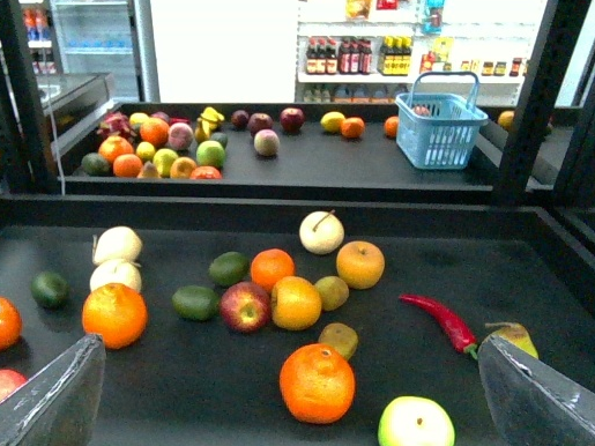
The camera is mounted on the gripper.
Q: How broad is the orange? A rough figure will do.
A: 10 cm
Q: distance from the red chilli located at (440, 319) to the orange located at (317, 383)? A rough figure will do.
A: 30 cm
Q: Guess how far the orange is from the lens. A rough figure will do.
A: 56 cm
